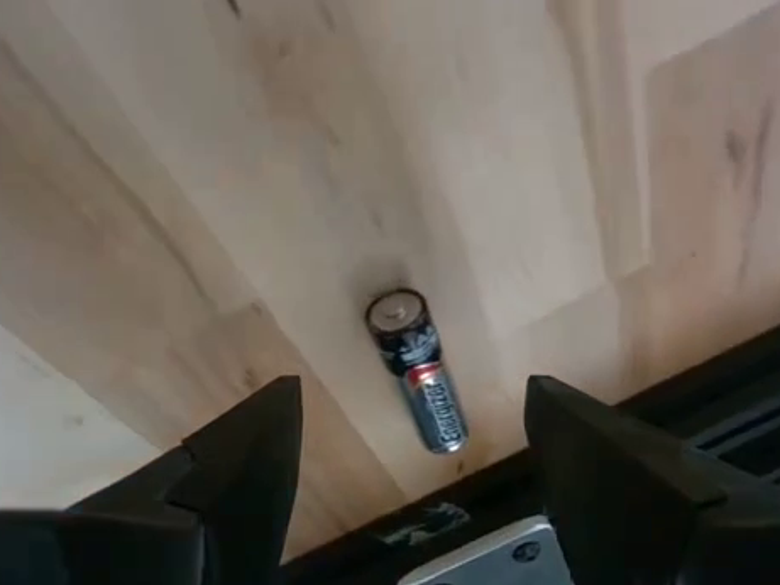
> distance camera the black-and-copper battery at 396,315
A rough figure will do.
Approximately 5 inches.
